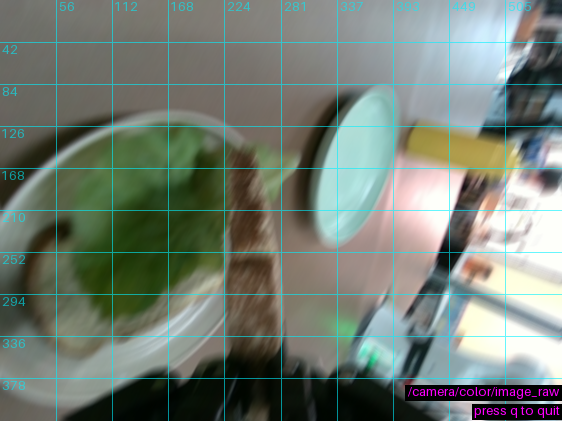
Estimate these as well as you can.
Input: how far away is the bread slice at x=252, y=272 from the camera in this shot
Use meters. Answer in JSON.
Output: {"result_m": 0.127}
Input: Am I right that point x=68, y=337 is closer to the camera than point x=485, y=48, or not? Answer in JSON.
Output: {"result": true}
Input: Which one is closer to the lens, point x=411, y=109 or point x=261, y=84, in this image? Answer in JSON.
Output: {"result": "point x=261, y=84"}
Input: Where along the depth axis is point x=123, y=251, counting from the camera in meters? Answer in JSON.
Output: {"result_m": 0.197}
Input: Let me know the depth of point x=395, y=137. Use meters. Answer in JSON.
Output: {"result_m": 0.484}
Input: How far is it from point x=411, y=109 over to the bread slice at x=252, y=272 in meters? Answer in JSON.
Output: {"result_m": 0.538}
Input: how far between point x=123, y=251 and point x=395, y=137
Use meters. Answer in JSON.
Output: {"result_m": 0.404}
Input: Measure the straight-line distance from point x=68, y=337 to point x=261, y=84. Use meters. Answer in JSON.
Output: {"result_m": 0.225}
